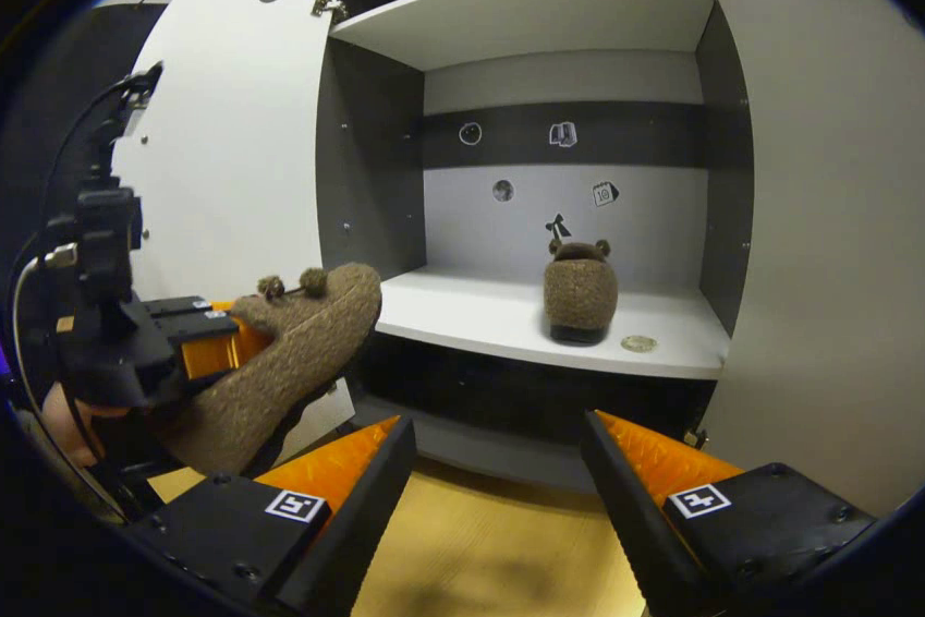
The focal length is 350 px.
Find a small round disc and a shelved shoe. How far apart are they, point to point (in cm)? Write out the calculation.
Small round disc: pixel (637, 342), depth ≈ 31.6 cm
Shelved shoe: pixel (581, 290), depth ≈ 29.9 cm
Gap across the image ≈ 9.0 cm
Depth gap = 31.6 - 29.9 = 1.7 cm
Distance = √(gap across the image² + depth gap²) = √(9.0² + 1.7²) = 9.2 cm
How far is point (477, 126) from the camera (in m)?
0.566
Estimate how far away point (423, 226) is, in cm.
64.6
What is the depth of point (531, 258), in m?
0.588
